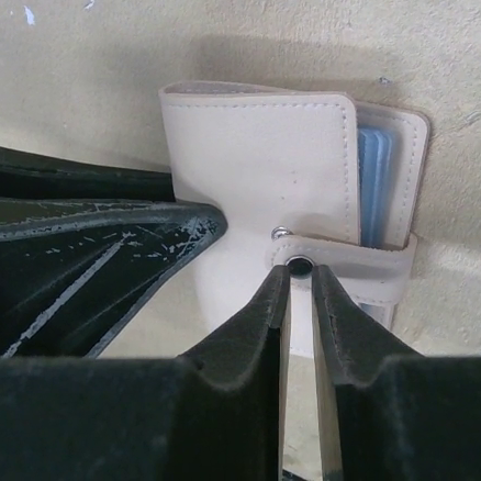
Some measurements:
Q: Under 15 millimetres from my fingertips to the wallet seen at (301, 159)? Answer in JSON.
A: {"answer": false}
